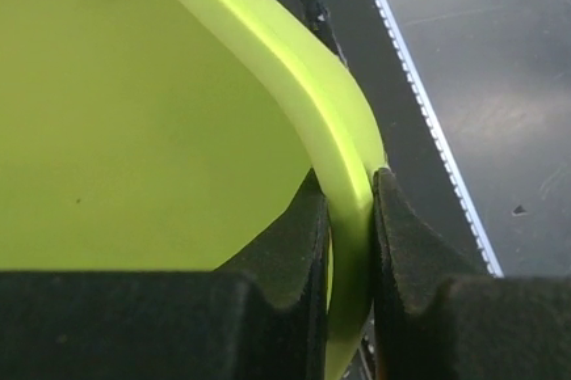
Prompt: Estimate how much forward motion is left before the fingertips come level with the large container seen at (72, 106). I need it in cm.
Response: 3.6

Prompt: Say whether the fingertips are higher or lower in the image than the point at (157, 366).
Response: Higher

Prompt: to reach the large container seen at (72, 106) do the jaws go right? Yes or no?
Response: No

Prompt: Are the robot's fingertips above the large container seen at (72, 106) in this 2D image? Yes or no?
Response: No

